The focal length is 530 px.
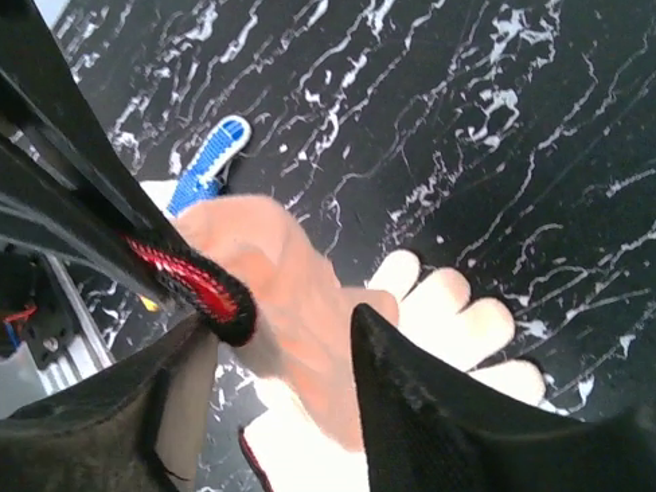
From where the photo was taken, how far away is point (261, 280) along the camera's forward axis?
0.186 m

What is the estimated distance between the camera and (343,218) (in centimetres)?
40.1

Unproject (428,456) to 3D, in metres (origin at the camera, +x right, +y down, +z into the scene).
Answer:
(0.014, 0.029, 0.073)

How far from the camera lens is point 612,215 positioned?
31.8cm

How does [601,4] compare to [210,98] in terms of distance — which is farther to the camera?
[210,98]

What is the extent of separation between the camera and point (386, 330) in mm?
121

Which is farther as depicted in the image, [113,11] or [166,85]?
[113,11]

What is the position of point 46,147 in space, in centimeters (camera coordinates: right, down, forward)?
(-7.1, -2.5, 12.8)

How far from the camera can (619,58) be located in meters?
0.332

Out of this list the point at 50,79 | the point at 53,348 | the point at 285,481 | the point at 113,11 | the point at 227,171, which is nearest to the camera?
the point at 50,79

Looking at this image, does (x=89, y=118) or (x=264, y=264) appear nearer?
(x=89, y=118)

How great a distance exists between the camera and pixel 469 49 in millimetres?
377

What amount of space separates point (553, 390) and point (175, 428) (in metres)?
0.277

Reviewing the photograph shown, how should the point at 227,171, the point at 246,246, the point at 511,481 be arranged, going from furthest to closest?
the point at 227,171
the point at 246,246
the point at 511,481

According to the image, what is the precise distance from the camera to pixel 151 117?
1.714 feet

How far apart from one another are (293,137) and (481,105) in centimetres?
15.0

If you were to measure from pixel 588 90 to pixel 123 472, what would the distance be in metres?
0.353

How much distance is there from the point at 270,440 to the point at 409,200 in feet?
0.670

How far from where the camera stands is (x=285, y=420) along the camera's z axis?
38.8 centimetres

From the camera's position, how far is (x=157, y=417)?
0.084m

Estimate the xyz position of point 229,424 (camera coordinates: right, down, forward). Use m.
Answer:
(-0.079, 0.142, 0.417)

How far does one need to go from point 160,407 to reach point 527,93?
336 millimetres
